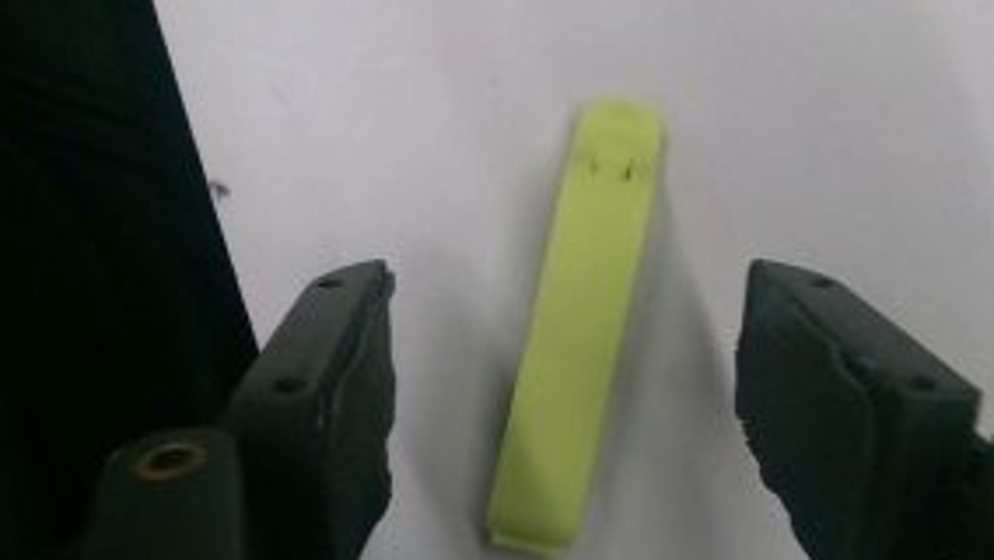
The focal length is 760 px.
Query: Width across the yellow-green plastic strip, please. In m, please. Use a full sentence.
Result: A gripper closing on the yellow-green plastic strip needs an opening of about 0.013 m.
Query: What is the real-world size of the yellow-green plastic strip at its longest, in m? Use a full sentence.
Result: The longest side of the yellow-green plastic strip is approximately 0.068 m.
